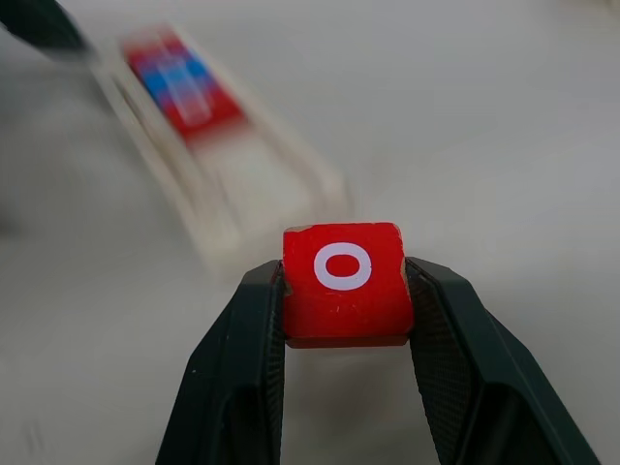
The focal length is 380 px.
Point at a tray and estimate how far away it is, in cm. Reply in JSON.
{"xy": [224, 185], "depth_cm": 16.3}
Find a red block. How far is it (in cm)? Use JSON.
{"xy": [344, 281], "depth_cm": 9.0}
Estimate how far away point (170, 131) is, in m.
0.185
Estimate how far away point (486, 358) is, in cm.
6.1
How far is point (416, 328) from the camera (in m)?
0.084
